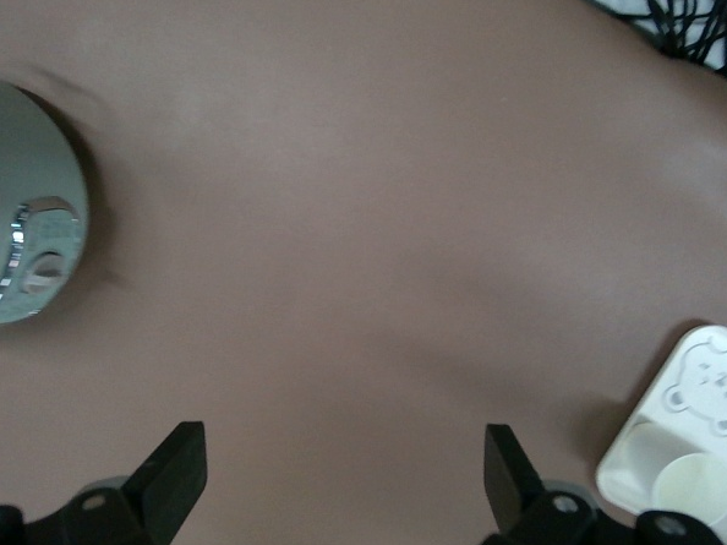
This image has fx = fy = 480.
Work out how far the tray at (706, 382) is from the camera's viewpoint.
0.491 m, roughly.
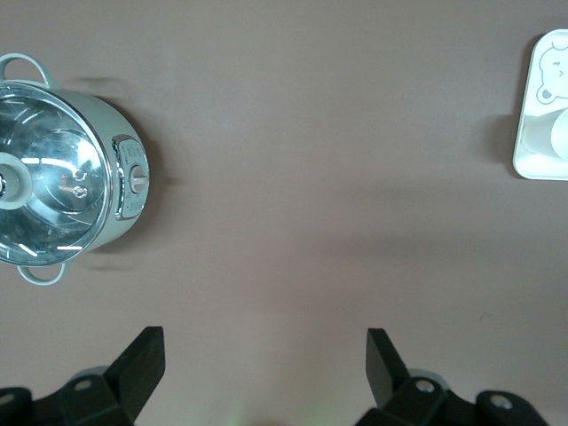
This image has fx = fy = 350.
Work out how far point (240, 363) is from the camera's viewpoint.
0.641 m, roughly.
